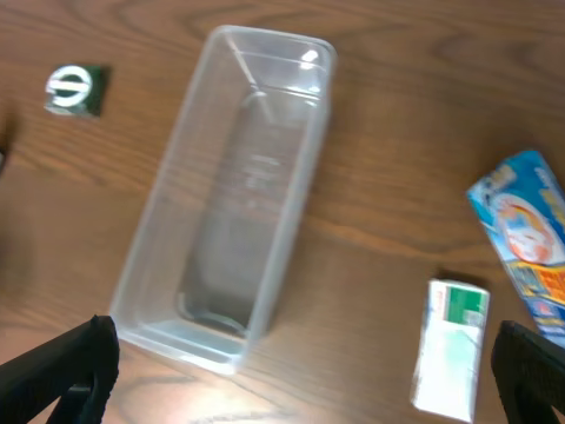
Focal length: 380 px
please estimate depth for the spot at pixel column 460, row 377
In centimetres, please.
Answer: 34.1
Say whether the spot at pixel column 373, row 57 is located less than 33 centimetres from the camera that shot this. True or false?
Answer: False.
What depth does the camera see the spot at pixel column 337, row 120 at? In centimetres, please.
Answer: 45.1
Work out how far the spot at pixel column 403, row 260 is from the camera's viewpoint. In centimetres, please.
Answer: 40.2
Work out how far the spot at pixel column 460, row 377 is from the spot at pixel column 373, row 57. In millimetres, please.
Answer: 366
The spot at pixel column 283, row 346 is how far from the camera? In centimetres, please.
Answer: 40.6
